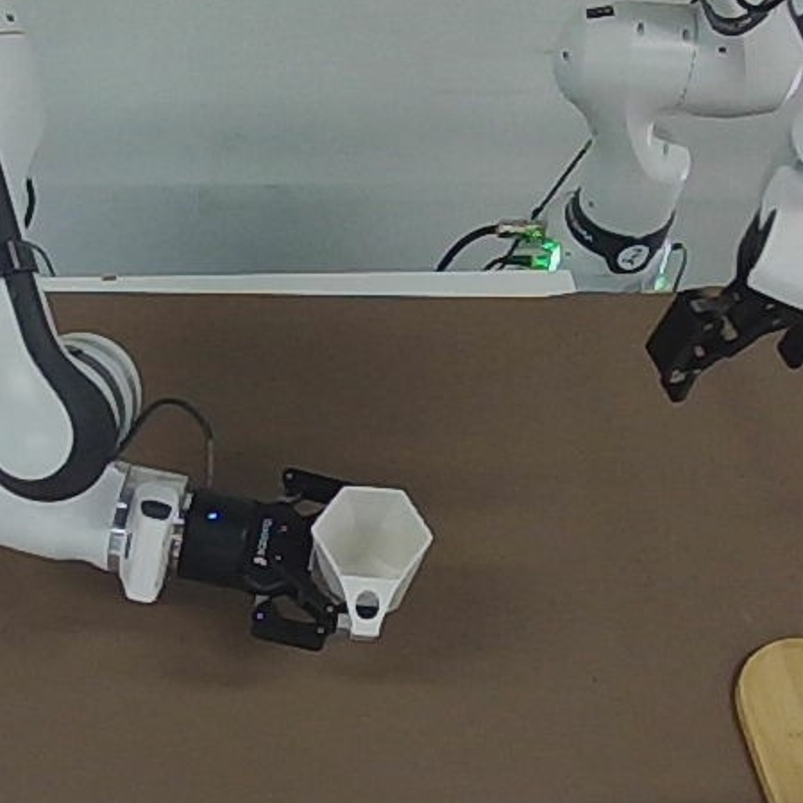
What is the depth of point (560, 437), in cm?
112.9
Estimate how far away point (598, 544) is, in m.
1.049
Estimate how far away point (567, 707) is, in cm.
95.3
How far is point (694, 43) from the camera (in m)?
1.101
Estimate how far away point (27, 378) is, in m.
0.728
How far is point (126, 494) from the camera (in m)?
0.839
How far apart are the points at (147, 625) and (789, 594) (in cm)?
59.3
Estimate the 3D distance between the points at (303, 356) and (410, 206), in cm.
86.8
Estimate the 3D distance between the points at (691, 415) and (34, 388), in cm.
72.5
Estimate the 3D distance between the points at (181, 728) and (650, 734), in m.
0.400
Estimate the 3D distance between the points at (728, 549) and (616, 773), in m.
0.267
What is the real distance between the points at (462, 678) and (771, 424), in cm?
45.2
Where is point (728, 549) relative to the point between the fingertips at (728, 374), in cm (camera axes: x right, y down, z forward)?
11.8, 13.4, 27.6
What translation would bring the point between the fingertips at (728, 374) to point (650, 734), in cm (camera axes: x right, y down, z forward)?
0.5, 28.7, 17.0
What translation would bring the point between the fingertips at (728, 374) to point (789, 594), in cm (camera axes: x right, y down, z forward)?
16.2, 17.4, 24.8
